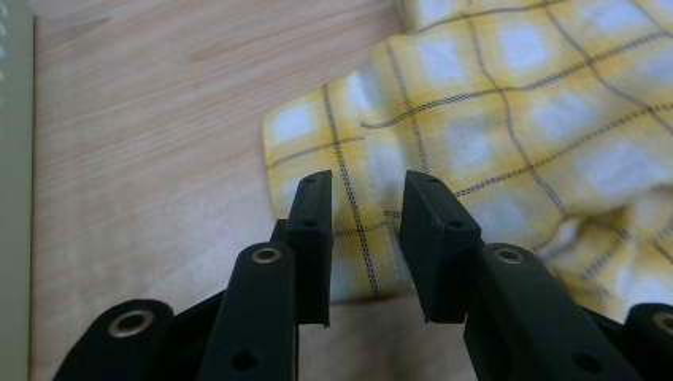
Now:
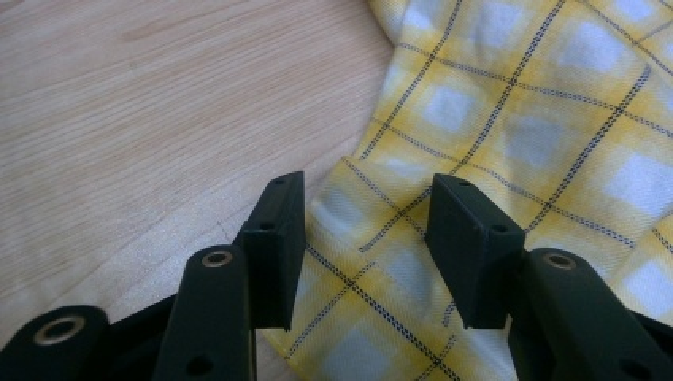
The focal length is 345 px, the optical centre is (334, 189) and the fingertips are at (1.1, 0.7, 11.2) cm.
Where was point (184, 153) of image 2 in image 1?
[235, 180]
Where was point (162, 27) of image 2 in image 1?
[227, 48]
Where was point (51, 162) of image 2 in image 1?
[115, 179]
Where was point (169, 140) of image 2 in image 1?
[222, 165]
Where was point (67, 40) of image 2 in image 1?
[141, 58]
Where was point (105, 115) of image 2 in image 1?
[167, 134]
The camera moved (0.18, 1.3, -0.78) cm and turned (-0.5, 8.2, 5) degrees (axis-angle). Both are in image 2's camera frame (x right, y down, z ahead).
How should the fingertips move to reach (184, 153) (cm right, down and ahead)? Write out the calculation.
Match in image 1: (235, 180)
Lens distortion: small
Corrected for the turn = (235, 180) rotated by (0.5, -8.2, -5) degrees = (178, 188)
Shift in y = 188 - 153 = 35 px
Pixels from centre = 188 - 189 = -1 px
Depth = (focal length * move down - pixels from centre * move ahead) / shift = (345 * 1.3 - (-1) * (-0.78)) / 35 = (448.5 - 0.78) / 35 = 447.72 / 35 = 12.8 cm
Right of the camera = (x - centre x) * depth / focal length = (184 - 334) * 12.8 / 345 = -5.6 cm
Down from the camera = (y - centre y) * depth / focal length = (153 - 189) * 12.8 / 345 = -1.3 cm
From the fingertips = (right, down, depth) - fingertips = (-5.6, -1.3, 12.8) - (1.1, 0.7, 11.2) = (-6.7, -2.0, 1.6) cm
If I closed now, would that point be between the fingertips? no
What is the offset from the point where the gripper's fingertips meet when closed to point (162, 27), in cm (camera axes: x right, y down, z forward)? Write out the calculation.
Match in image 1: (227, 48)
Lens distortion: small
Corrected for the turn = (227, 48) rotated by (0.5, -8.2, -5) degrees = (156, 49)
Shift in y = 49 - 27 = 22 px
Pixels from centre = 49 - 189 = -140 px
Depth = (focal length * move down - pixels from centre * move ahead) / shift = (345 * 1.3 - (-140) * (-0.78)) / 22 = (448.5 - 109.2) / 22 = 339.3 / 22 = 15.4 cm
Right of the camera = (x - centre x) * depth / focal length = (162 - 334) * 15.4 / 345 = -7.7 cm
Down from the camera = (y - centre y) * depth / focal length = (27 - 189) * 15.4 / 345 = -7.2 cm
From the fingertips = (right, down, depth) - fingertips = (-7.7, -7.2, 15.4) - (1.1, 0.7, 11.2) = (-8.8, -7.9, 4.2) cm
If I closed now, would that point be between the fingertips? no
